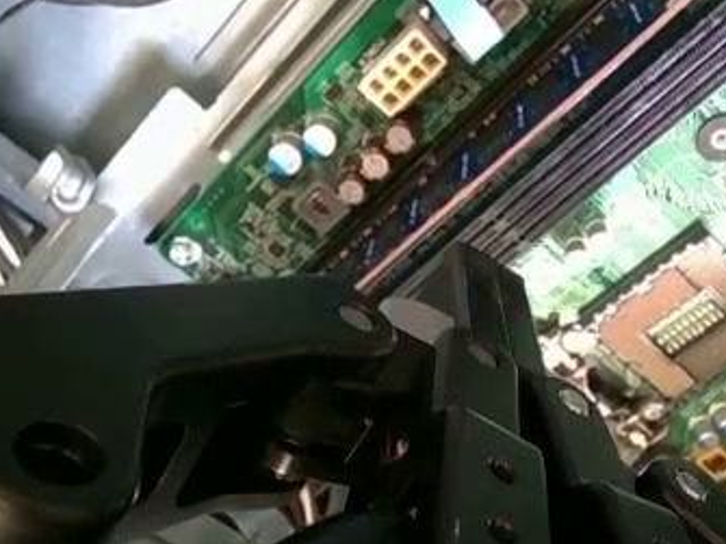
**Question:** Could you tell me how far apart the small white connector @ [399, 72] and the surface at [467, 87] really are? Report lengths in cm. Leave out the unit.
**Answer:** 2

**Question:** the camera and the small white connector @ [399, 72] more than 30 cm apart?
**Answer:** no

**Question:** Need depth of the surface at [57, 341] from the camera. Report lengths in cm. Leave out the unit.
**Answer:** 9

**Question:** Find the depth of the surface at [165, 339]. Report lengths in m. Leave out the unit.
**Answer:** 0.09

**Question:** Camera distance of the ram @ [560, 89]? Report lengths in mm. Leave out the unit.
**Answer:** 168

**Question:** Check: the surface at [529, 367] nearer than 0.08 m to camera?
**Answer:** no

